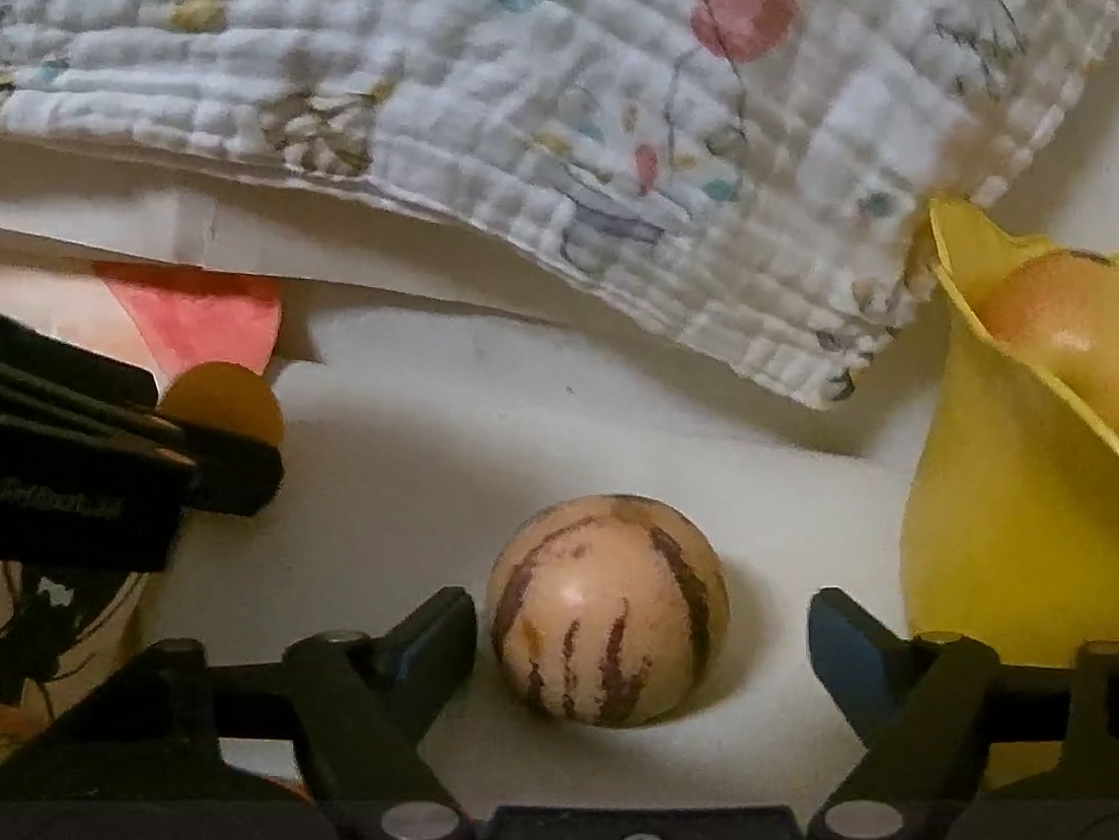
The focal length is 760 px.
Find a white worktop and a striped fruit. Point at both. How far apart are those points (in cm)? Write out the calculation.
White worktop: at (452, 473), depth ≈ 20.9 cm
Striped fruit: at (604, 610), depth ≈ 13.6 cm
Difference across the image ≈ 5.1 cm
Depth difference = 20.9 - 13.6 = 7.3 cm
Straight-line distance = √(difference across the image² + depth difference²) = √(5.1² + 7.3²) = 8.9 cm
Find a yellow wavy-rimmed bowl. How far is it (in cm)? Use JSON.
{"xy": [1029, 534], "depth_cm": 12.4}
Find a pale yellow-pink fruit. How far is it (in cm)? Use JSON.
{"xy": [1079, 351], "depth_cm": 14.6}
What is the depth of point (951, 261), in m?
0.163
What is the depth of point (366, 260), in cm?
21.0
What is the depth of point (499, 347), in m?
0.234
